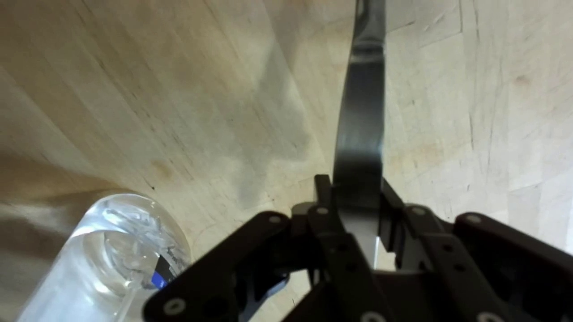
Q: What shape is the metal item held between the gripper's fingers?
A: Long, flat and narrow
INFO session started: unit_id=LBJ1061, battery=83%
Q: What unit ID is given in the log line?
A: LBJ1061
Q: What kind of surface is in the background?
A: Light-coloured wood
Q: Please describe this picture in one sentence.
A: A black robotic gripper holds a long, flat metal utensil above a light wooden surface, with a clear, shiny container at the lower left.
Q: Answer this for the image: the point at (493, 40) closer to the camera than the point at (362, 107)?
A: no
